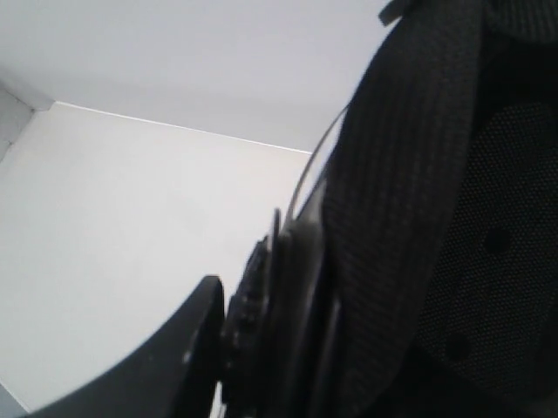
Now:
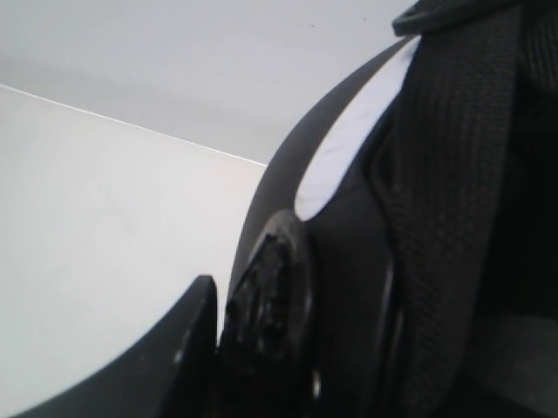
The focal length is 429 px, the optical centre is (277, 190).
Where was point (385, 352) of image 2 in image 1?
on the gripper
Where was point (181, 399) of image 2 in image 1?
on the gripper
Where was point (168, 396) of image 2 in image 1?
on the gripper
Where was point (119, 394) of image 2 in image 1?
on the gripper
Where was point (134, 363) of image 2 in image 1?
on the gripper
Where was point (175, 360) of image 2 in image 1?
on the gripper
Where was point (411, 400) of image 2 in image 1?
on the gripper
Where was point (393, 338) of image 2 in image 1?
on the gripper
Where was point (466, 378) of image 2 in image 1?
on the gripper
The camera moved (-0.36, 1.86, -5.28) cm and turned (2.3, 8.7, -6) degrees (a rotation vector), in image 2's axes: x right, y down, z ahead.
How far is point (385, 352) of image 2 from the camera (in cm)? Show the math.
In image 1: it moves with the camera, so can't triangulate
Estimated depth ≈ 6.8 cm
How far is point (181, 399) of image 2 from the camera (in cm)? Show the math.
In image 1: it moves with the camera, so can't triangulate
Estimated depth ≈ 7.7 cm
